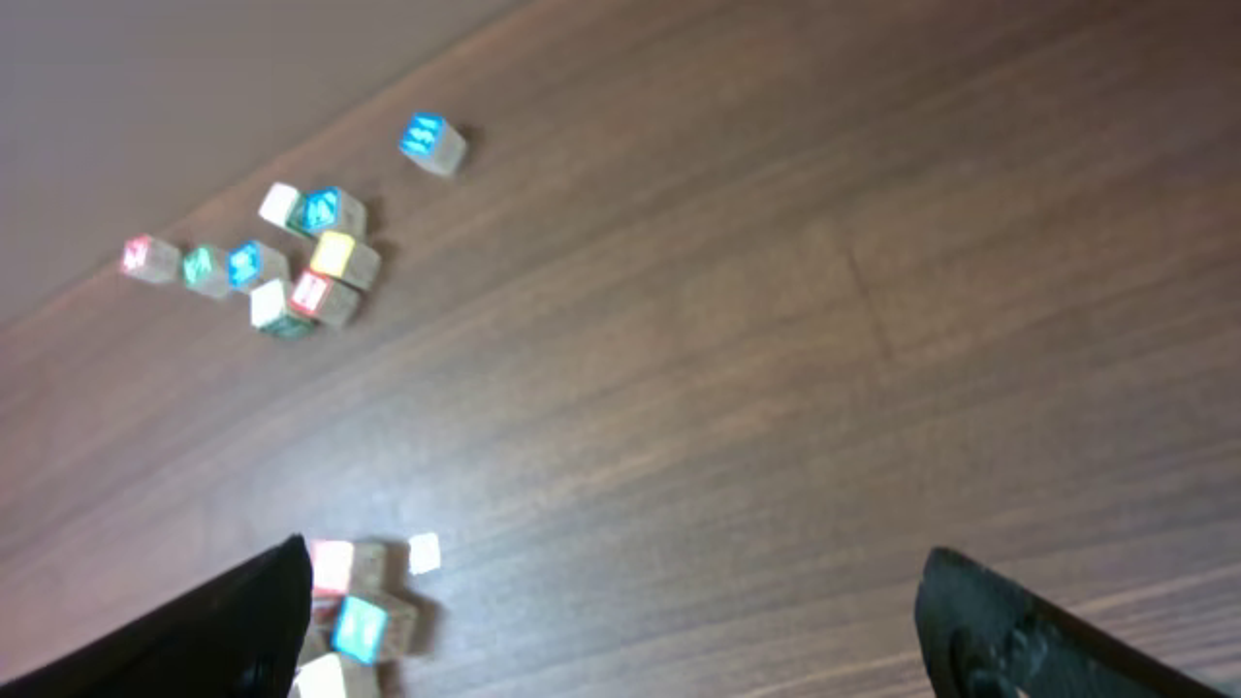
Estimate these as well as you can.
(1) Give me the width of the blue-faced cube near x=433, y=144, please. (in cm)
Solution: About 4.3 cm.
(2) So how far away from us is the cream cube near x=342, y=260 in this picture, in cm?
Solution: About 44.3 cm.
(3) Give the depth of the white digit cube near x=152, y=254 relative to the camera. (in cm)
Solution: About 54.3 cm.
